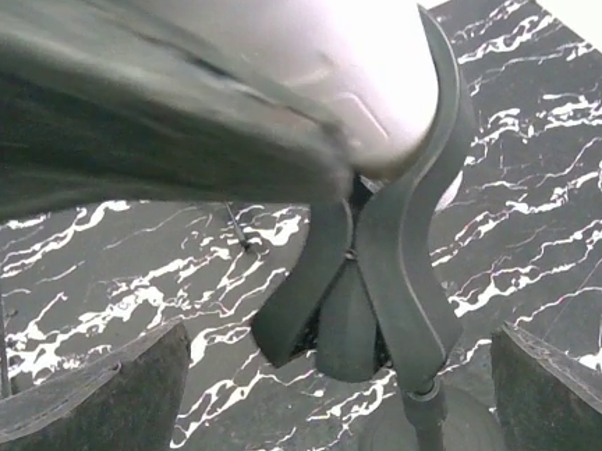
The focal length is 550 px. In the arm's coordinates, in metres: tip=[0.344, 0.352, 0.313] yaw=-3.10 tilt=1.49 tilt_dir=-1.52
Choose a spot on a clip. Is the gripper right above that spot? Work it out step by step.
Clip: pixel (383, 252)
Going straight down, the gripper lands at: (336, 336)
Offset right in the image ≈ 0.016 m
Offset up in the image ≈ 0.007 m
Image right, in the arm's axes = (cos(yaw), sin(yaw)) = (cos(-3.10), sin(-3.10)) = (-0.999, -0.042)
Image up, in the arm's axes = (-sin(yaw), cos(yaw)) = (0.042, -0.999)
Move = offset right × image right + offset up × image up = 0.016 × (-0.999, -0.042) + 0.007 × (0.042, -0.999) = (-0.016, -0.008) m
Target = tip + move = (0.344, 0.352) + (-0.016, -0.008) = (0.328, 0.344) m
Distance to move = √((-0.016)² + (-0.008)²) = 0.018 m
Lined up (within 0.02 m)? 0.018 < 0.02, so yes
